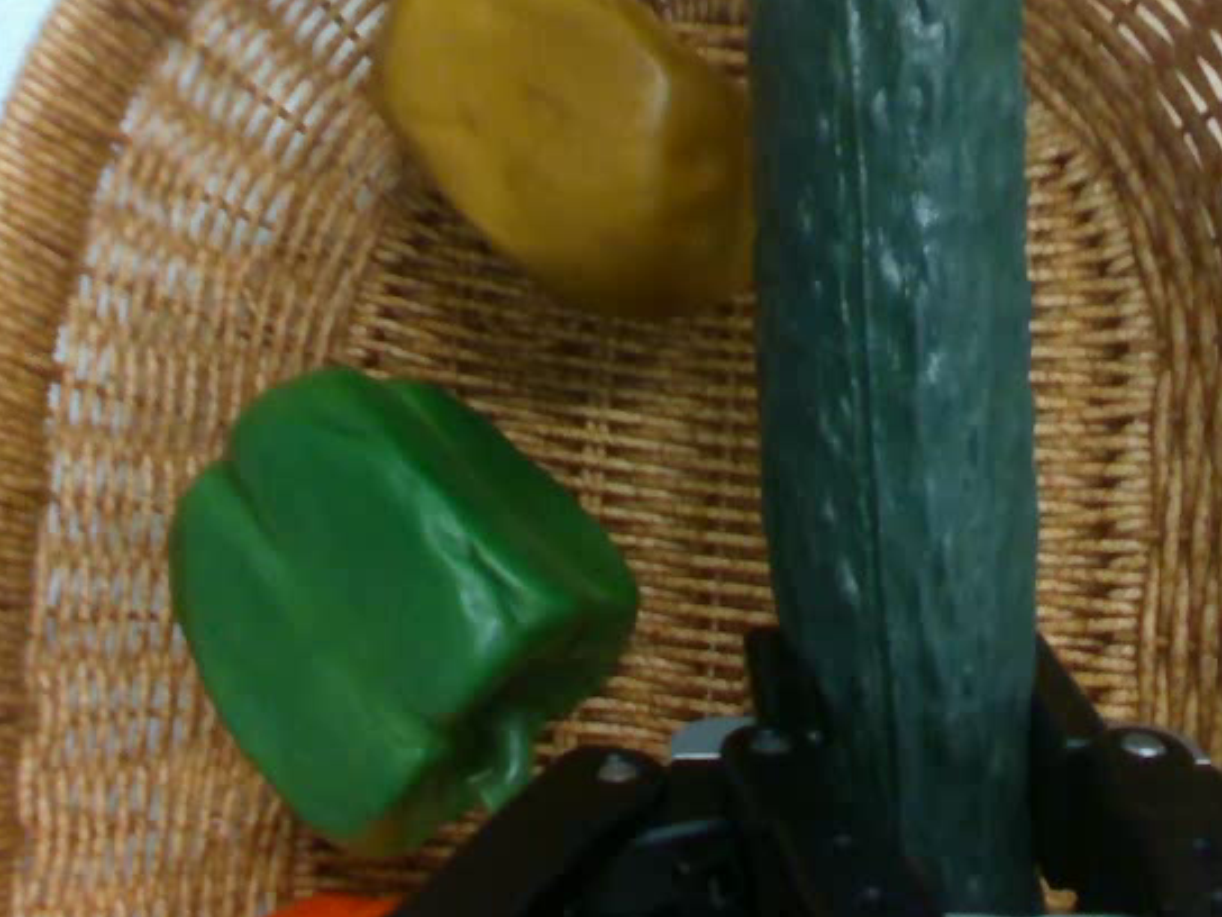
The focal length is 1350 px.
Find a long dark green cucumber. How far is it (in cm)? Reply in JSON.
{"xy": [899, 369], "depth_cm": 14.5}
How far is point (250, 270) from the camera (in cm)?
29.7
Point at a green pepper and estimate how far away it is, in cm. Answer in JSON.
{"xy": [391, 607], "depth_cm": 23.2}
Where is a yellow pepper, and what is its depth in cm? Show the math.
Location: (571, 113)
Endpoints: (479, 231), (667, 25)
Size in the image = √((667 - 479)² + (231 - 25)²) = 279 px
Real size ≈ 5.2 cm
Depth = focal length · real size / size in the image = 1350 · 5.2 / 279 = 25.2 cm
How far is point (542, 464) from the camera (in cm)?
29.4
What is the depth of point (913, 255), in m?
0.145
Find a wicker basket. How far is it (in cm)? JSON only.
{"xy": [1211, 327], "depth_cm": 25.8}
